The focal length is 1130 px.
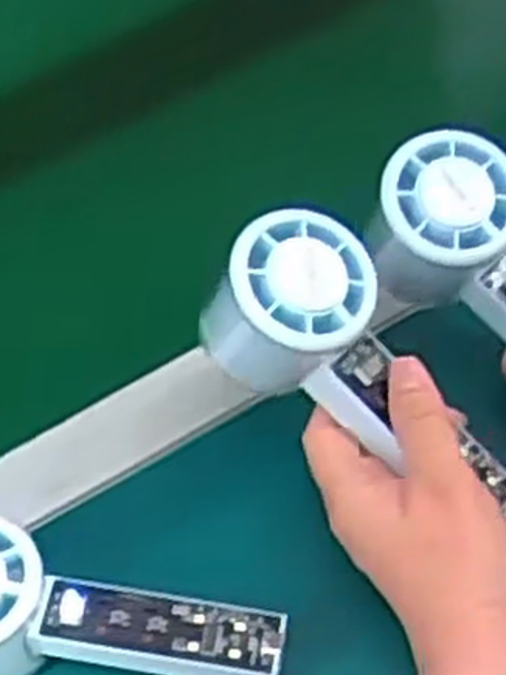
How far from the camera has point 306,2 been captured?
71.7 centimetres

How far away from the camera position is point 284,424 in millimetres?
514

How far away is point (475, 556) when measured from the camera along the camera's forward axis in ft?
1.328

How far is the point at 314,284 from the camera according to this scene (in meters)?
0.438

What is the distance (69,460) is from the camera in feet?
1.720

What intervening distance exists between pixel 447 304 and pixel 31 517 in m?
0.211

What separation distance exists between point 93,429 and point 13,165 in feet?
0.778

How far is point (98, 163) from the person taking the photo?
0.730m

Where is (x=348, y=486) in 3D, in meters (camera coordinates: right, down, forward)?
(0.037, 0.058, 0.437)

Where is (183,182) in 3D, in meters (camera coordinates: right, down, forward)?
(-0.046, -0.103, 0.775)

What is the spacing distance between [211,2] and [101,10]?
0.960ft

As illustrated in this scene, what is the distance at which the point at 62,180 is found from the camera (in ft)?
2.390

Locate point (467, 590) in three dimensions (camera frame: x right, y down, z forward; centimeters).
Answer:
(7.8, 9.1, 40.0)

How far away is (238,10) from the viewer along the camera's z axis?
0.714m

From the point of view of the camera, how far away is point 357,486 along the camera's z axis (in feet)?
1.426
